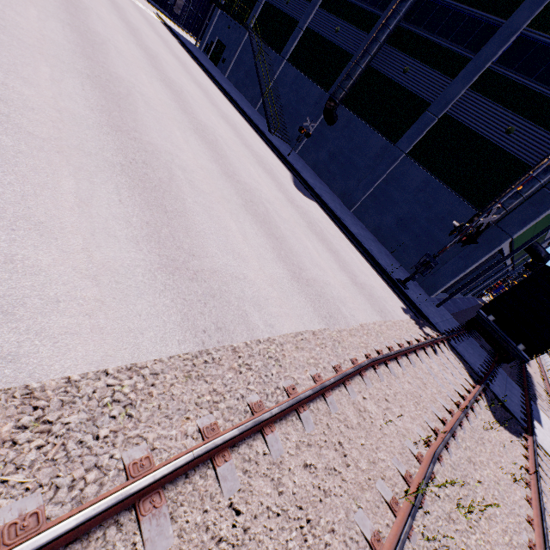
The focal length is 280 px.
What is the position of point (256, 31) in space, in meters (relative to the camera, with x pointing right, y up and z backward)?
(-1.92, 25.30, -28.56)

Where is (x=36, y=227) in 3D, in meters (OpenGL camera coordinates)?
(-3.35, 0.67, -3.86)

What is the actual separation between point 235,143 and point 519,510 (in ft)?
53.3

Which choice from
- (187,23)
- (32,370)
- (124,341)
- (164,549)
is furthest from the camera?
(187,23)

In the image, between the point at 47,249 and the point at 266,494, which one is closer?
the point at 266,494

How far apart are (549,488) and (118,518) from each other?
38.8 feet

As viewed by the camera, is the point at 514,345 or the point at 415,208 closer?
the point at 514,345

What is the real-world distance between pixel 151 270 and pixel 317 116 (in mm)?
22849

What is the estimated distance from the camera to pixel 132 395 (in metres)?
3.02

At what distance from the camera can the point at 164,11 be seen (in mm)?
43656

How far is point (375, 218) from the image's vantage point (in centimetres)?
1917

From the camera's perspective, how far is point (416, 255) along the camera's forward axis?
17297 mm

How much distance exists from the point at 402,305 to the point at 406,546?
32.5ft

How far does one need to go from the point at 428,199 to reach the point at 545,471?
13.7 m

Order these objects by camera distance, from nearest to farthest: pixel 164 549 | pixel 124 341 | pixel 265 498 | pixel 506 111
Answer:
pixel 164 549 < pixel 265 498 < pixel 124 341 < pixel 506 111

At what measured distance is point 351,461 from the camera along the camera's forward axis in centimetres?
428

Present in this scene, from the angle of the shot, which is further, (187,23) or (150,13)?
(187,23)

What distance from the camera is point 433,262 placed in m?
13.0

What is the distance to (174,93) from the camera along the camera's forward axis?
13.5 metres

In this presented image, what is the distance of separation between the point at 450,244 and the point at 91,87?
14904 mm

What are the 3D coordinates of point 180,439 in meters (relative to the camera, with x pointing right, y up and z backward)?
(-1.02, -1.76, -2.95)

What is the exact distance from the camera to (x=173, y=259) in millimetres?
5141

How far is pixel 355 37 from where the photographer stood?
2098 cm
